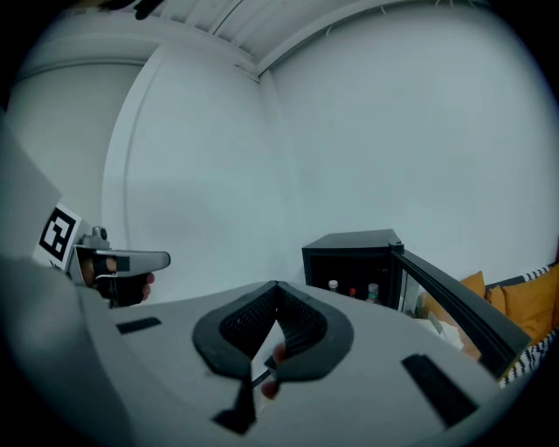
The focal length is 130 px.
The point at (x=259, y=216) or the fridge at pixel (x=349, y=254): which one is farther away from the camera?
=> point at (x=259, y=216)
